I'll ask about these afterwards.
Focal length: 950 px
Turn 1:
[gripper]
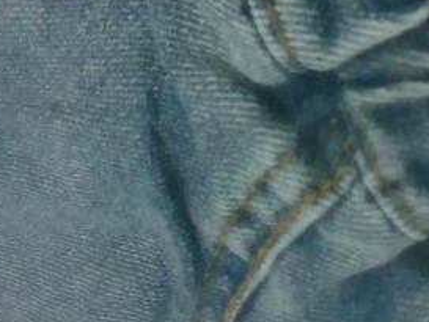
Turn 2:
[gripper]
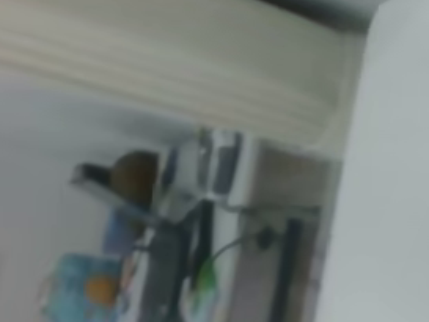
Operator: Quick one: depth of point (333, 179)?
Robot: around 186.2 cm
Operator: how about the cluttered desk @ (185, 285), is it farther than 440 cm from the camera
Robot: no
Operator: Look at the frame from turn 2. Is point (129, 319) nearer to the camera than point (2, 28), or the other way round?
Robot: point (2, 28)
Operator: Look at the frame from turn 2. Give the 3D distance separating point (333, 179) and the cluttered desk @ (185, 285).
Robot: around 35.3 cm
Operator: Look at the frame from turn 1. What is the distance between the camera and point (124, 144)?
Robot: around 16.4 cm
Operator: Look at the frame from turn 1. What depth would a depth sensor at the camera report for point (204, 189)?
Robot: around 15.9 cm
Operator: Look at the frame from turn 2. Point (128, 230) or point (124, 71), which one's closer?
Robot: point (124, 71)
